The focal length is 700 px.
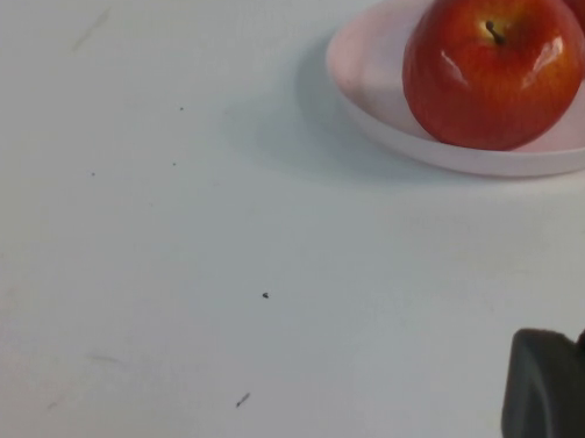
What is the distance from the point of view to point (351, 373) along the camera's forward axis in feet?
0.858

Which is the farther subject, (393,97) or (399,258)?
(393,97)

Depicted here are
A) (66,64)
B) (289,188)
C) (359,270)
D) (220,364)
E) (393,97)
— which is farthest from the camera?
(66,64)

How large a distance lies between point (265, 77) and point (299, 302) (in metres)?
0.187

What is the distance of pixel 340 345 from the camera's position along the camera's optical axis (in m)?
0.272

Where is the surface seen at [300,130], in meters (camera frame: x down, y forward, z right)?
(-0.048, 0.385, 0.004)

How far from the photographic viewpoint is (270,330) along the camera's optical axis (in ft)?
0.919

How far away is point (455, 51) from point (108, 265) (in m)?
0.180

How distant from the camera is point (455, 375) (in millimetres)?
257

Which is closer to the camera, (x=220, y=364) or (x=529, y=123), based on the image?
(x=220, y=364)

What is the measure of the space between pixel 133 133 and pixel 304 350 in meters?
0.185

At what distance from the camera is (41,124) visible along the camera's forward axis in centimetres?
40.9

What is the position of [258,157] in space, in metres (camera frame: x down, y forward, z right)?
(-0.032, 0.369, -0.018)

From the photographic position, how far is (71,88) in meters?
0.438

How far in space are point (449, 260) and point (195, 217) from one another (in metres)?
0.120

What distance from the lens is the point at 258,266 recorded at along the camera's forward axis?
0.308 meters

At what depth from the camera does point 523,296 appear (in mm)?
283

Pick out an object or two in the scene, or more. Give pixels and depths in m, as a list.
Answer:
- pink plate (370, 72): 0.418 m
